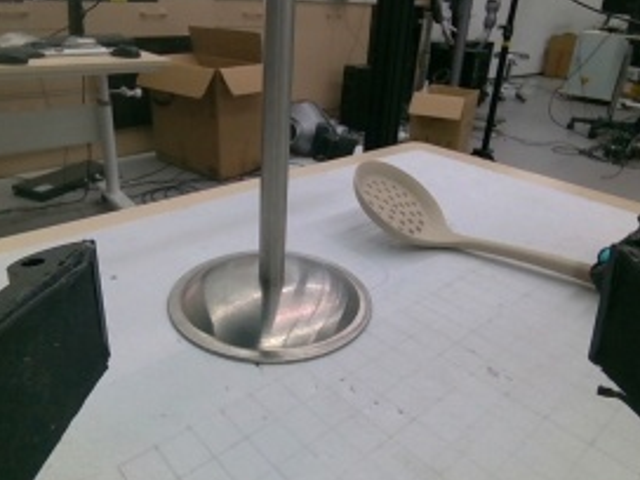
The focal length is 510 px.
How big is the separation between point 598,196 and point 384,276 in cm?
37.5

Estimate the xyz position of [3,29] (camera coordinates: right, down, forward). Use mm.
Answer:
(-1267, -843, 1964)

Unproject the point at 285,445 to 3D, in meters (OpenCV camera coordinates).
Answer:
(-0.018, 0.107, 0.264)

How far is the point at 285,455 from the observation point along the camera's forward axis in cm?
25.8

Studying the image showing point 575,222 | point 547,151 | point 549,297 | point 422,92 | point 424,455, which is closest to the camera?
point 424,455

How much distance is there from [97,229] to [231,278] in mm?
170

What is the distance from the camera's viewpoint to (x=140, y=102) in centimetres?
254.4

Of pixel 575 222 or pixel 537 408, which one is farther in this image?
pixel 575 222

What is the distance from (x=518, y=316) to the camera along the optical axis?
1.273ft

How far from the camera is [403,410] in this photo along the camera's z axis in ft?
0.958

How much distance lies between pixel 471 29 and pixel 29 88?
113.37 inches

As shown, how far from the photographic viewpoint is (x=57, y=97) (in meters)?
2.087

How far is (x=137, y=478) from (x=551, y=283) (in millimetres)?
353

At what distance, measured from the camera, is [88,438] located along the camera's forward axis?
25.8 cm

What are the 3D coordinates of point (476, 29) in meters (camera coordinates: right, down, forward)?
(1.098, -1.485, 3.627)

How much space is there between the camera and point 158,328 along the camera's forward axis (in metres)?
0.346

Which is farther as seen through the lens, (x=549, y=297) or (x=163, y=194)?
(x=163, y=194)

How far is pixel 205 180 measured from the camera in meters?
2.436

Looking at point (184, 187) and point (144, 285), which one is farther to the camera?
point (184, 187)

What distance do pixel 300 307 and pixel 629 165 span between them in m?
3.523

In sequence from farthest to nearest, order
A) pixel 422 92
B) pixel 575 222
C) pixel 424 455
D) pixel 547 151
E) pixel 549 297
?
pixel 547 151
pixel 422 92
pixel 575 222
pixel 549 297
pixel 424 455

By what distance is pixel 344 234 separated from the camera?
1.635 ft

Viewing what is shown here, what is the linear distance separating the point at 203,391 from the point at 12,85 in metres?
2.133
